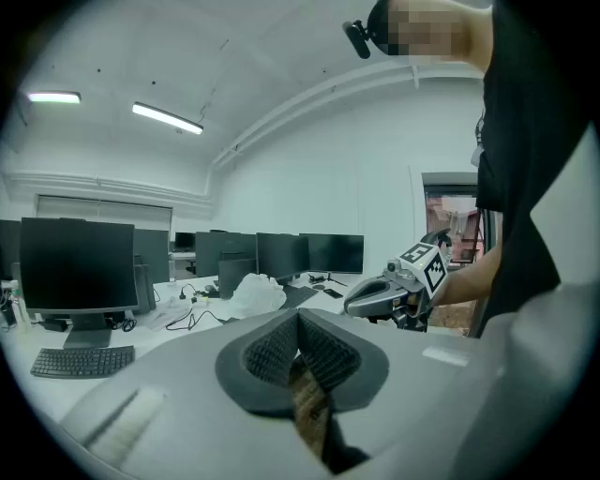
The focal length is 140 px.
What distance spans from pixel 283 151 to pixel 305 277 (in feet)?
6.281

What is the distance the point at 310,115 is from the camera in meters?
1.735

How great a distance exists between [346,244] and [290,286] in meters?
0.628

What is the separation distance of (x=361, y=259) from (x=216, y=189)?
3610 mm

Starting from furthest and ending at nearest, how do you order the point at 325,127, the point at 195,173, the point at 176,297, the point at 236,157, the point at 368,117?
the point at 236,157 → the point at 195,173 → the point at 325,127 → the point at 368,117 → the point at 176,297

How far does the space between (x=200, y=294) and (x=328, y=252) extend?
3.547 feet

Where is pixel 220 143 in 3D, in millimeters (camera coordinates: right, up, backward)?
(-1735, 2106, -2537)

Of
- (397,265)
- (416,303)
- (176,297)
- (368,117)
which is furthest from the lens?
(368,117)

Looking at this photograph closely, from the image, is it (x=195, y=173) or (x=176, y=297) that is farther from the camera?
(x=195, y=173)

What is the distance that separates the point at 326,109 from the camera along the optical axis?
62.05 inches

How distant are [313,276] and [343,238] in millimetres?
495

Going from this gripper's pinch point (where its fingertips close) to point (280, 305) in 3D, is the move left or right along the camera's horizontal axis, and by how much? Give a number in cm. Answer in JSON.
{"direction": "left", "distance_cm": 11.0}

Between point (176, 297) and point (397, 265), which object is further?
point (176, 297)

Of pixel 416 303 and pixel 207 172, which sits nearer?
pixel 416 303

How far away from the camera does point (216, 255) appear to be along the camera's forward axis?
37.20 inches

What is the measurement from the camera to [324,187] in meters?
1.567

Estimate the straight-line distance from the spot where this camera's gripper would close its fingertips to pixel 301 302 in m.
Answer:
0.816

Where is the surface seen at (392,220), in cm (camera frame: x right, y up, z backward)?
(83.1, 16.6, -113.1)

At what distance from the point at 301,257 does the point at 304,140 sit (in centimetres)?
168.4

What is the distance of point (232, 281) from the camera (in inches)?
32.81

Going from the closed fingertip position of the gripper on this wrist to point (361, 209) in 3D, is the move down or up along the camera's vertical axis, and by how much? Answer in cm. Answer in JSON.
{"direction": "up", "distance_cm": 34.6}

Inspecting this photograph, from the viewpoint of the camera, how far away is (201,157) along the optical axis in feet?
8.563

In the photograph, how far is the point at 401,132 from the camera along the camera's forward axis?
1041 millimetres

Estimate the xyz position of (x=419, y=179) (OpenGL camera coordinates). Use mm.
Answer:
(1063, 530, -977)

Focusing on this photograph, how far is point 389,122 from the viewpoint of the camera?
1.105 m

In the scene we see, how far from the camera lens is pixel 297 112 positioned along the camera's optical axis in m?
1.613

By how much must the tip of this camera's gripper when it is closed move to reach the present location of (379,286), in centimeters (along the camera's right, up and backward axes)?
(15.0, -4.1, -14.2)
